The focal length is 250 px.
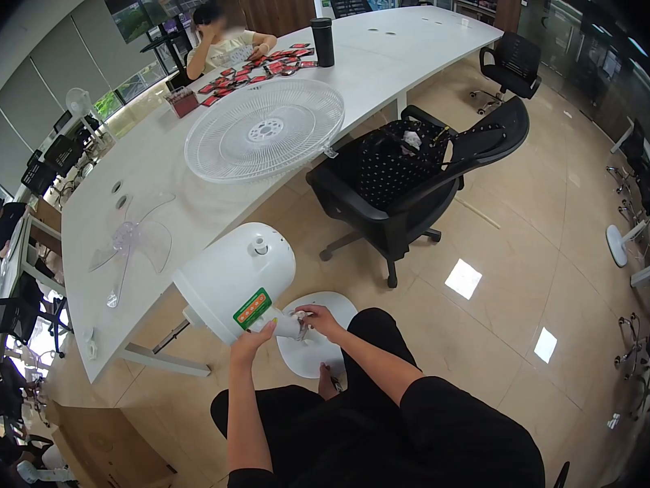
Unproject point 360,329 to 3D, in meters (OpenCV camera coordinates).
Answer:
(0.108, 0.253, 0.709)

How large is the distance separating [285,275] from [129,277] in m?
0.510

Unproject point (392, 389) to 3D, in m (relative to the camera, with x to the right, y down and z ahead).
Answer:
(0.131, 0.278, 0.406)

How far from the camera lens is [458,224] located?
129.7cm

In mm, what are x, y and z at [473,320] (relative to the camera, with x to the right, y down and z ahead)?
(781, 391, 1091)

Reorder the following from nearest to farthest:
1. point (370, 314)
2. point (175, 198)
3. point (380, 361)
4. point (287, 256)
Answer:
point (287, 256)
point (380, 361)
point (175, 198)
point (370, 314)

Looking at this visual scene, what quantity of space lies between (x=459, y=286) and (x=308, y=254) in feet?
2.732

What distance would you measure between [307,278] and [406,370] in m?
0.874

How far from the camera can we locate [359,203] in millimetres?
716

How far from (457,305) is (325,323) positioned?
0.870 meters

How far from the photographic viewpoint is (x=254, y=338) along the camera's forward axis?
0.385 meters

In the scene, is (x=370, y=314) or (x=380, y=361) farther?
(x=370, y=314)

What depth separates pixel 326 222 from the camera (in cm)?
145.0

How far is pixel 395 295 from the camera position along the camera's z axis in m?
1.168

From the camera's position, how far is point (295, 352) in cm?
105.3

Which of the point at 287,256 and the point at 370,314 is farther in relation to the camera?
the point at 370,314

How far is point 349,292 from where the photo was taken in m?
1.202

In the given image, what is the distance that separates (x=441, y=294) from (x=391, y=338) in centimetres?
64.7

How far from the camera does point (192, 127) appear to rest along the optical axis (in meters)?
0.613

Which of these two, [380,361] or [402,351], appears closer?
[380,361]

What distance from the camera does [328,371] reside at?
3.242 ft

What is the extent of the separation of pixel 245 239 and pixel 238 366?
246 millimetres

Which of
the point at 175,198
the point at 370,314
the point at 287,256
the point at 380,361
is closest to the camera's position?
the point at 287,256
